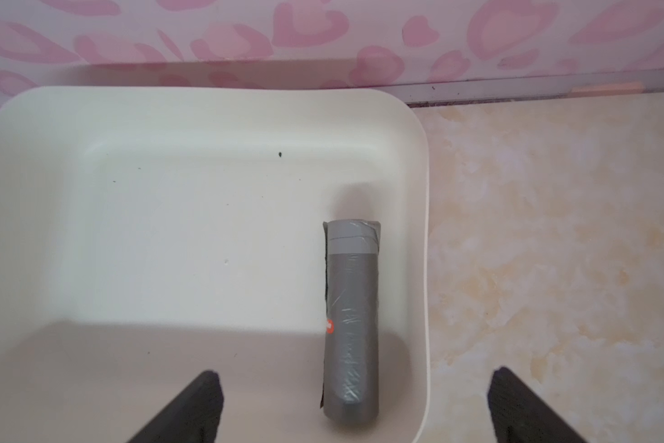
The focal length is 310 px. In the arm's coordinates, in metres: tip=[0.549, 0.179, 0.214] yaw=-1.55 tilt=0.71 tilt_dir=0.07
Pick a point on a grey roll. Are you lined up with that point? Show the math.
Grey roll: at (351, 318)
Where the gripper would land, going straight down: (359, 333)
Error right in the image ≈ -0.007 m
Error up in the image ≈ 0.010 m
Image right, in the arm's axes = (cos(yaw), sin(yaw)) = (cos(-1.55), sin(-1.55)) = (0.021, -1.000)
Image up, in the arm's axes = (-sin(yaw), cos(yaw)) = (1.000, 0.021)
Move = error right × image right + error up × image up = -0.007 × (0.021, -1.000) + 0.010 × (1.000, 0.021) = (0.010, 0.007) m
Target = tip + move = (0.549, 0.179) + (0.010, 0.007) = (0.559, 0.186) m
Distance to move = √(0.010² + 0.007²) = 0.012 m
Lined up (within 0.02 m)? 0.012 < 0.02, so yes
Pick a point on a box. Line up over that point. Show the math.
Box: at (36, 138)
Where the gripper would land, going straight down: (359, 333)
Error right in the image ≈ -0.280 m
Error up in the image ≈ 0.148 m
Image right, in the arm's axes = (cos(yaw), sin(yaw)) = (cos(-1.55), sin(-1.55)) = (0.021, -1.000)
Image up, in the arm's axes = (-sin(yaw), cos(yaw)) = (1.000, 0.021)
Move = error right × image right + error up × image up = -0.280 × (0.021, -1.000) + 0.148 × (1.000, 0.021) = (0.142, 0.283) m
Target = tip + move = (0.549, 0.179) + (0.142, 0.283) = (0.691, 0.462) m
Distance to move = √(0.142² + 0.283²) = 0.317 m
Lined up to begin with (within 0.02 m)? 0.317 ≥ 0.02, so no
